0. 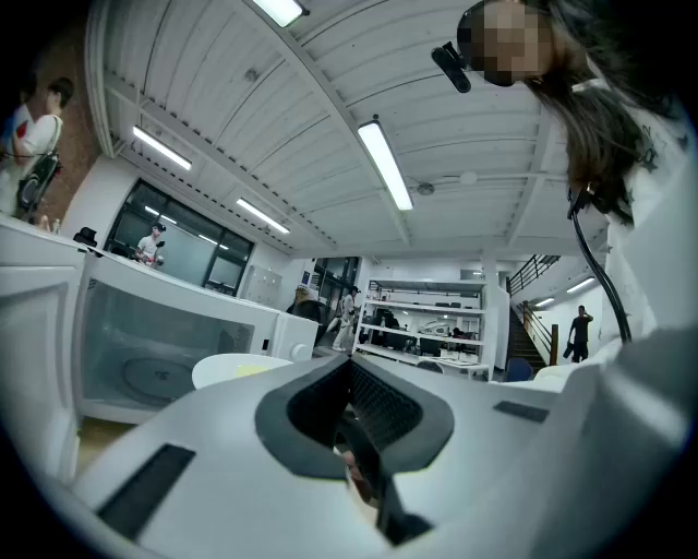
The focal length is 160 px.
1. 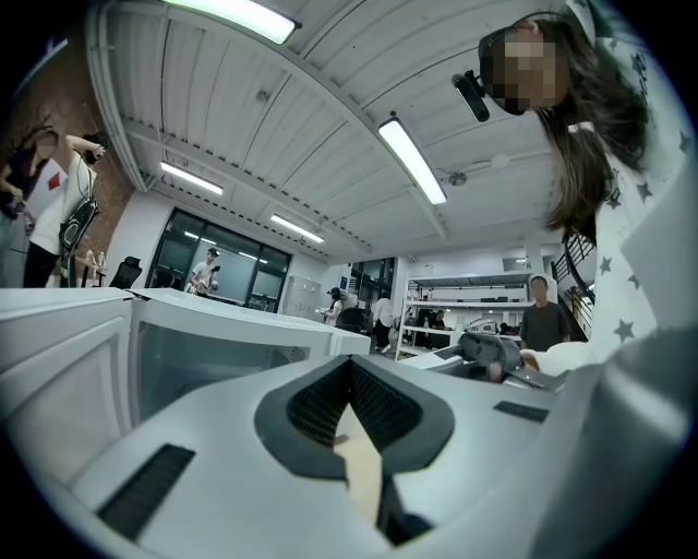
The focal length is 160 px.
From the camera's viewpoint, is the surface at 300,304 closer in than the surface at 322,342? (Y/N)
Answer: N
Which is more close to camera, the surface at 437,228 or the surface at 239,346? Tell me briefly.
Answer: The surface at 239,346 sits closer.
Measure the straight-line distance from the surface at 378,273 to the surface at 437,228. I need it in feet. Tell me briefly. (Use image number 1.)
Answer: My estimate is 6.7 ft.
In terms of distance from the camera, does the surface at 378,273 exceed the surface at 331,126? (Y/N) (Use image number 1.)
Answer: Y
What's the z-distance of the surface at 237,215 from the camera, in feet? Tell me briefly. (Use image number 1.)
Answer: Depth: 9.9 ft.
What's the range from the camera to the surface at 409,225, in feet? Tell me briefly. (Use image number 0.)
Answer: I'd say 8.5 ft.
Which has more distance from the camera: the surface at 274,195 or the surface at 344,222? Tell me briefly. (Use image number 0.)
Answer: I'd go with the surface at 344,222.
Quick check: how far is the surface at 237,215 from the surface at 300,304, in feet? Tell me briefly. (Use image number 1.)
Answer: 8.0 ft
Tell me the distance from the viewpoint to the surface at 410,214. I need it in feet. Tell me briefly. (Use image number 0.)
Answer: Around 7.6 ft.
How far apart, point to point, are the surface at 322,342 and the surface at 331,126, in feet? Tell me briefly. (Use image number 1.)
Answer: I get 6.1 ft.
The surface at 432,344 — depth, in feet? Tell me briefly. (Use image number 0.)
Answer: 7.9 ft or so.
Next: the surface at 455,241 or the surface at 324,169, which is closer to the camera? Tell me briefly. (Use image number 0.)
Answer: I'd say the surface at 324,169.
